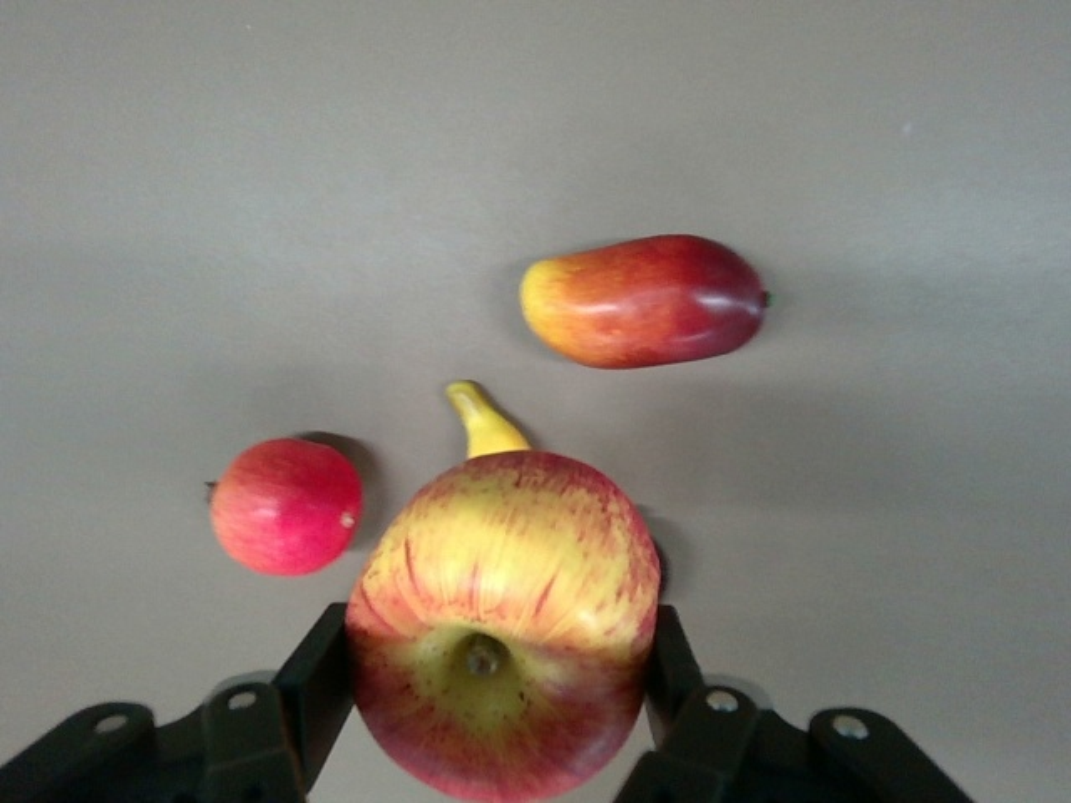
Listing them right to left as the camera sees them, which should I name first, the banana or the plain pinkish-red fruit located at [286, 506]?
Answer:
the banana
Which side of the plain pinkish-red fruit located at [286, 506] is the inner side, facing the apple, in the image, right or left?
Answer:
right
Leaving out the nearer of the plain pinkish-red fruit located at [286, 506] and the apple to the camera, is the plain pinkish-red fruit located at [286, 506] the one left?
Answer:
yes
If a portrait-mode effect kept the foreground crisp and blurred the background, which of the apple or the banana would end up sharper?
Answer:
the apple
